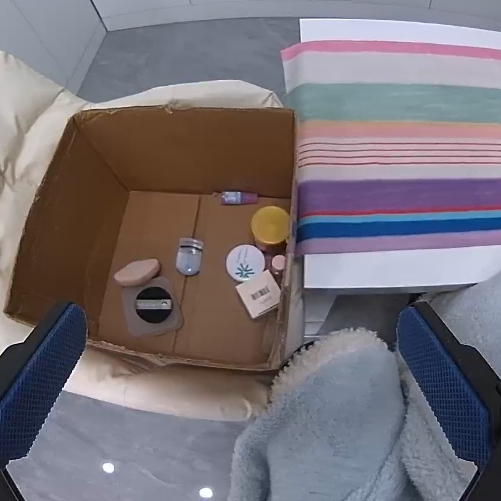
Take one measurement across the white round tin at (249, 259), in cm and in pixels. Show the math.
True size: about 5.4 cm
Edges: (226, 270), (262, 253)
Size in the image = sqrt((262 - 226)^2 + (270 - 253)^2) = 40 px
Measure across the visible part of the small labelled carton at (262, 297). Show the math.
True size: about 5.4 cm
Edges: (251, 277), (270, 311)
Size in the image = sqrt((270 - 251)^2 + (311 - 277)^2) = 39 px
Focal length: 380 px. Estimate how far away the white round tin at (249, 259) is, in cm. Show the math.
Distance = focal length * true size / size in the image = 380 * 5.4 / 40 = 51.3 cm
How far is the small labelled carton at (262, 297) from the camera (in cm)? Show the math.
Distance = focal length * true size / size in the image = 380 * 5.4 / 39 = 52.6 cm
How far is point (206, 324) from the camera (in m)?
0.524
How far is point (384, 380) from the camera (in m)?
0.372
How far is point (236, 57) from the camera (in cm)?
131.4
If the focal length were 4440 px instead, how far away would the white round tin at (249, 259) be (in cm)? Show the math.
Distance = focal length * true size / size in the image = 4440 * 5.4 / 40 = 599.4 cm
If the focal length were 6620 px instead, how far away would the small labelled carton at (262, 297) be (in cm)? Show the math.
Distance = focal length * true size / size in the image = 6620 * 5.4 / 39 = 916.6 cm
